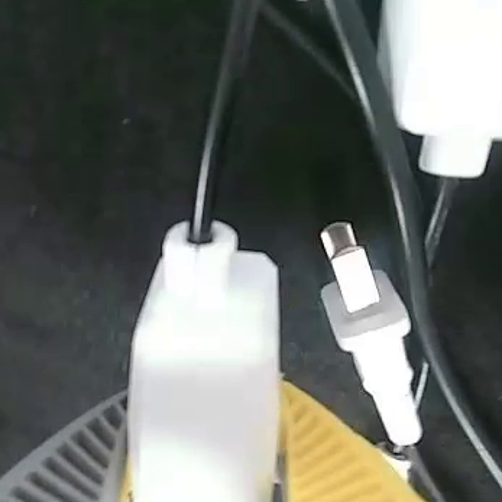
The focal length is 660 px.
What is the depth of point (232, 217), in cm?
13.5
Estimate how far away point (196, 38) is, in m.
0.12
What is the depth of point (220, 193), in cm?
13.2
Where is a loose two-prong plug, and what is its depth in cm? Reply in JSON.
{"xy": [362, 316], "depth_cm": 13.0}
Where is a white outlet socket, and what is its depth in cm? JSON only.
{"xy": [496, 48], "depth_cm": 10.4}
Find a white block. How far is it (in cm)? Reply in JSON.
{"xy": [201, 395], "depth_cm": 10.0}
